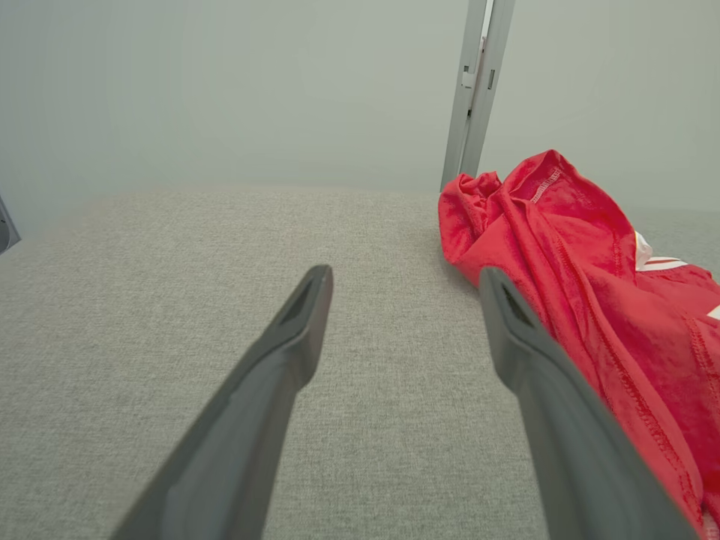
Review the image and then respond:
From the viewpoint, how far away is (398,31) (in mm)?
622

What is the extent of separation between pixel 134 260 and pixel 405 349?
248 mm

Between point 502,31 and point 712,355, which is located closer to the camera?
point 712,355

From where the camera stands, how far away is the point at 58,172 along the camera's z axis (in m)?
0.810

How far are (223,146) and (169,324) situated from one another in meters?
0.594

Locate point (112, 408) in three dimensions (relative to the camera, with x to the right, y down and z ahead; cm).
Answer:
(-13.9, 7.8, 21.6)

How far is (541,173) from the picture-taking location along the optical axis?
1.063 feet

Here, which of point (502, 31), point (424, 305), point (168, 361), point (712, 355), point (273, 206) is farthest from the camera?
point (502, 31)

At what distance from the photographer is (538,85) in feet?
2.165

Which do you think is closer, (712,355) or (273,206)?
(712,355)

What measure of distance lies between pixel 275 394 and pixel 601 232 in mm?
318

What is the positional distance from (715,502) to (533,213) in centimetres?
20.6

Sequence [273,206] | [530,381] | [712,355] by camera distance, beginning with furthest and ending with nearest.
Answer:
[273,206], [712,355], [530,381]

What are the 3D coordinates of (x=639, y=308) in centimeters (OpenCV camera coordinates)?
(17.2, 2.4, 20.7)

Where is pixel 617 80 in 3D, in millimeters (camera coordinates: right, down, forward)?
(506, -373, 645)

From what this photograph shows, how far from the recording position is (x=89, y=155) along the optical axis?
78.5 centimetres

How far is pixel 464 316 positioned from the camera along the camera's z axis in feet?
0.894

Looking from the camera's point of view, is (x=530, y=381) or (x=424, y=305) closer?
(x=530, y=381)

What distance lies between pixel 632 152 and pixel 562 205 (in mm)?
604

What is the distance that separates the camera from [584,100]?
0.670 meters

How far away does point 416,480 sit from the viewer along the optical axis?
0.187 meters

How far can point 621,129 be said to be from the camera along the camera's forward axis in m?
0.696

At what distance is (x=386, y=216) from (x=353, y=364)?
0.211m
